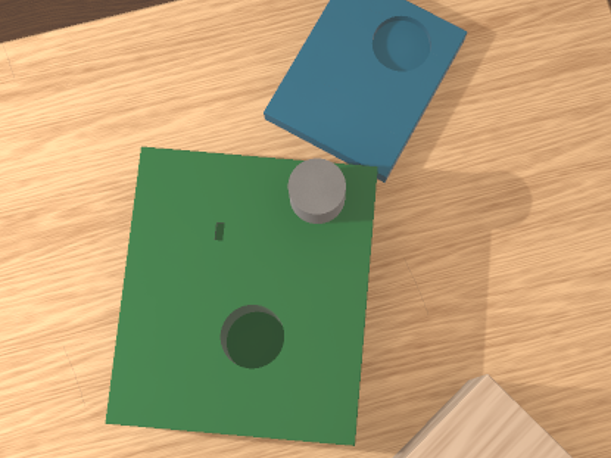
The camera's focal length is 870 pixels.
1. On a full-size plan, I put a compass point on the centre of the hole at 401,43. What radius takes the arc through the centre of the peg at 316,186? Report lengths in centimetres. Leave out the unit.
12.1
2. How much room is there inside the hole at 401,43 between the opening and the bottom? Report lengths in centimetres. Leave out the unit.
0.6
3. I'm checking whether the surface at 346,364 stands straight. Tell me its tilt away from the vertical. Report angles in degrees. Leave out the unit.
90
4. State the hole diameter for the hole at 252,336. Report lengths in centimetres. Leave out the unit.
3.6
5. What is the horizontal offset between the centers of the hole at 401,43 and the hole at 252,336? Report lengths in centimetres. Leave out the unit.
20.9
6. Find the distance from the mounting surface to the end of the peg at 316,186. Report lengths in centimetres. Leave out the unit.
2.3
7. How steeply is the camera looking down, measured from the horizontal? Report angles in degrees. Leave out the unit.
77
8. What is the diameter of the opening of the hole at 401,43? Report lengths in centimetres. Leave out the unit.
3.7
